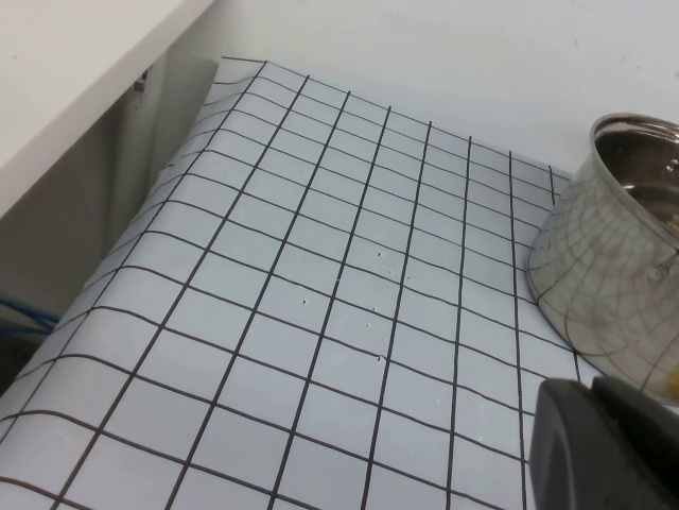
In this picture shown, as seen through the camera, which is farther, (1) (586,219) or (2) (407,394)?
(1) (586,219)

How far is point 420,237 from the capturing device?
56.9 cm

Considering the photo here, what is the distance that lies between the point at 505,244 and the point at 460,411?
0.224 m

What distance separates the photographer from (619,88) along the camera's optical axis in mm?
662

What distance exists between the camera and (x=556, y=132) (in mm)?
702

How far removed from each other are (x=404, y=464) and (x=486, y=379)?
0.359 feet

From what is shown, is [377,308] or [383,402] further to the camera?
[377,308]

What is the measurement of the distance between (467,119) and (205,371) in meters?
0.455

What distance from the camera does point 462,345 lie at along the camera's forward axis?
48.4 centimetres

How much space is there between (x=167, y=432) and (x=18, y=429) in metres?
0.073

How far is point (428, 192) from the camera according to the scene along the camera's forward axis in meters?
0.630

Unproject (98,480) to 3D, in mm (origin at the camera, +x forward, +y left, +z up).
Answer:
(319, 117, -107)

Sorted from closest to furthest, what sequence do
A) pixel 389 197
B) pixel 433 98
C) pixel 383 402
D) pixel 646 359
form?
pixel 383 402 → pixel 646 359 → pixel 389 197 → pixel 433 98

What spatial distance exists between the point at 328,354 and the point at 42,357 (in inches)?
6.92

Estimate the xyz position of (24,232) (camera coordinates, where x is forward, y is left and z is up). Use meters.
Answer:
(0.795, 0.383, 0.039)

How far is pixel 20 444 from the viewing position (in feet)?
1.056

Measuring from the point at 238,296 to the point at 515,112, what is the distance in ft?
1.349

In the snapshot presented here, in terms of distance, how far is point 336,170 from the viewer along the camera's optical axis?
60.3cm

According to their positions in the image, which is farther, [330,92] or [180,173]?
[330,92]

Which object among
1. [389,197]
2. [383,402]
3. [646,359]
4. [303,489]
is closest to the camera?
[303,489]

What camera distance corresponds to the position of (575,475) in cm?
8.3

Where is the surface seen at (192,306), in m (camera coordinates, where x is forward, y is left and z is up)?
(0.420, 0.094, -0.028)

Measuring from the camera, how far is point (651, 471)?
84 mm
